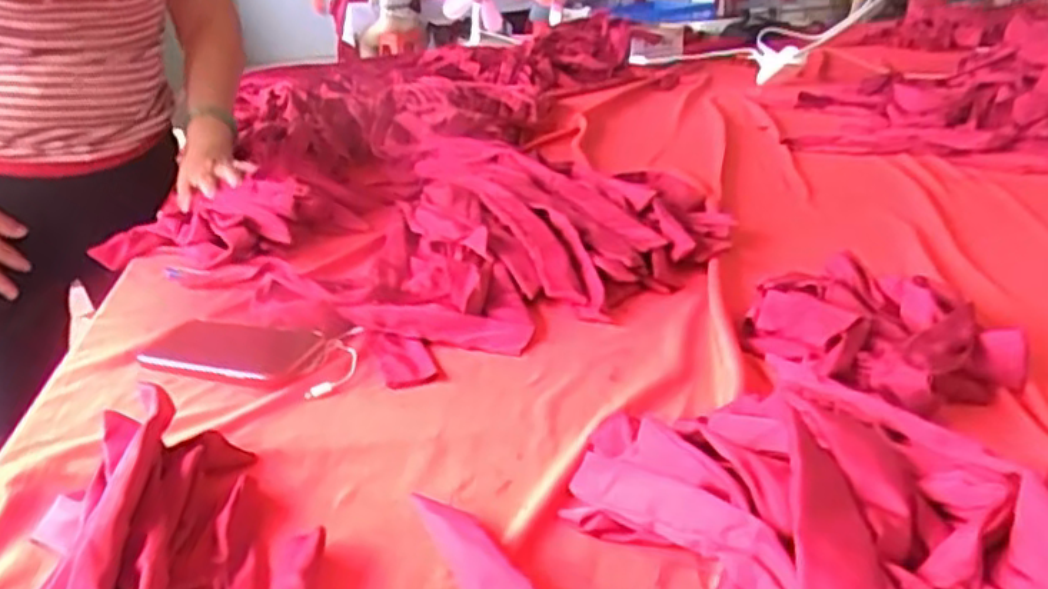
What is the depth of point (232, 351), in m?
0.74
